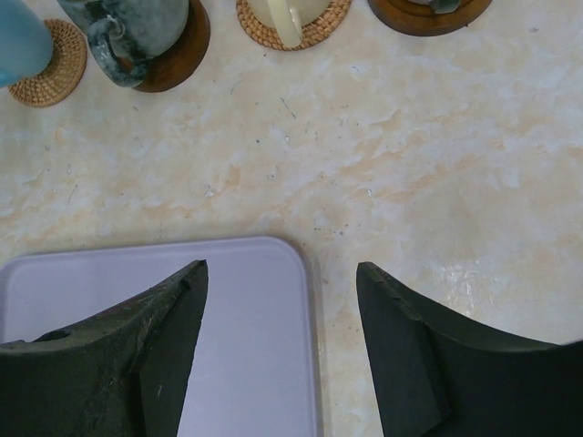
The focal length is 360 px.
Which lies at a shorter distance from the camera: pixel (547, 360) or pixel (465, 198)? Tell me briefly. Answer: Pixel (547, 360), by the look of it.
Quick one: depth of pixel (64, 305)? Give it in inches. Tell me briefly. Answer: 13.0 in or so.
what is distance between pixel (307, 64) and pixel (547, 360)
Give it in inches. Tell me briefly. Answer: Roughly 12.3 in in a straight line.
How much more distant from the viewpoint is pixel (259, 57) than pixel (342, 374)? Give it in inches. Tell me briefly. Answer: Pixel (259, 57) is farther by 2.0 in.
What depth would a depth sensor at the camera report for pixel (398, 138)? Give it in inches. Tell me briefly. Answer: Roughly 11.3 in.
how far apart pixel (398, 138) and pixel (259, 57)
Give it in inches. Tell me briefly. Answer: Looks like 5.8 in.
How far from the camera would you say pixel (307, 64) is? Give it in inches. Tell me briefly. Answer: Roughly 12.3 in from the viewpoint.
